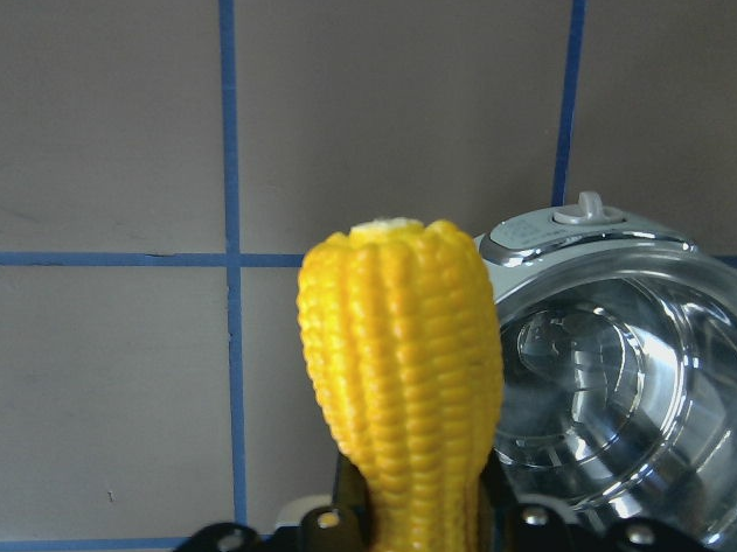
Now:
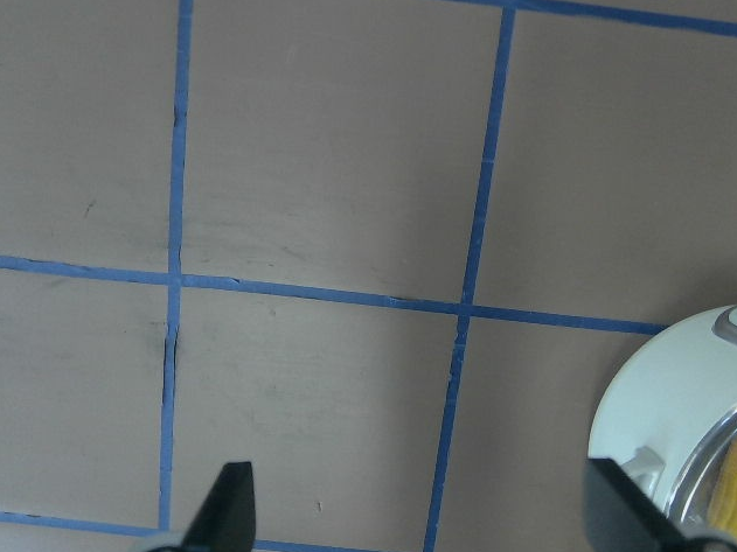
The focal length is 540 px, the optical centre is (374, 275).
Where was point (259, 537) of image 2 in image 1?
[50, 538]
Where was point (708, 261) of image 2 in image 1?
[491, 180]
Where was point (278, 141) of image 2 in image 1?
out of view
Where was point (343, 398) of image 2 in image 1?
[114, 374]
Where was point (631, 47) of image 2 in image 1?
out of view
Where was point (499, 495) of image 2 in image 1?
[308, 460]
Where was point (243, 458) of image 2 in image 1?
[13, 453]
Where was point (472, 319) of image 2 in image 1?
[243, 269]
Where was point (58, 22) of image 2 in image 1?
out of view
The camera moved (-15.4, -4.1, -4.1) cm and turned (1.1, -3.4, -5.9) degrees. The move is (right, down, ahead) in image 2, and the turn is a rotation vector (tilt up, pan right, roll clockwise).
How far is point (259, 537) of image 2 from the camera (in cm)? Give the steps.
In image 1: (50, 538)
Lens distortion: small
With the camera's turn undone = (50, 538) rotated by (-1.1, 3.4, 5.9) degrees = (65, 509)
Disparity in x = 65 − 259 = -194 px
Pixels from centre = 65 − 374 = -309 px
Depth = (focal length × move right − pixels from centre × move ahead) ÷ disparity = (540 × (-15.4) − (-309) × (-4.1)) ÷ (-194) = (-8316 − 1266.9) ÷ (-194) = -9582.9 ÷ (-194) = 49.4 cm
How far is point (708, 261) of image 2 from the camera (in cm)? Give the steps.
In image 1: (491, 180)
Lens distortion: small
With the camera's turn undone = (491, 180) rotated by (-1.1, 3.4, 5.9) degrees = (533, 204)
Disparity in x = 533 − 708 = -175 px
Pixels from centre = 533 − 374 = 159 px
Depth = (focal length × move right − pixels from centre × move ahead) ÷ disparity = (540 × (-15.4) − 159 × (-4.1)) ÷ (-175) = (-8316 − (-651.9)) ÷ (-175) = -7664.1 ÷ (-175) = 43.8 cm
